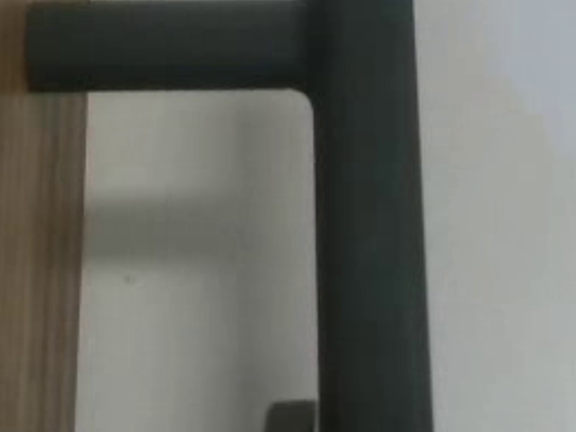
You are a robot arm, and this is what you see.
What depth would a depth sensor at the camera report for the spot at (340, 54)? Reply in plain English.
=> About 168 mm from the camera.
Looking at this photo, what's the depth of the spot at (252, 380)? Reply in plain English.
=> The depth is 247 mm.
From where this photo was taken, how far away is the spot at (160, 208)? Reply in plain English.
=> The spot at (160, 208) sits about 257 mm away.
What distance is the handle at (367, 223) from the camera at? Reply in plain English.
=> Maybe 161 mm.
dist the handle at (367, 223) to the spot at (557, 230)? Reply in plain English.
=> Estimated: 105 mm.
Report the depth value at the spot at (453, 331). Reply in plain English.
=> It's 250 mm away.
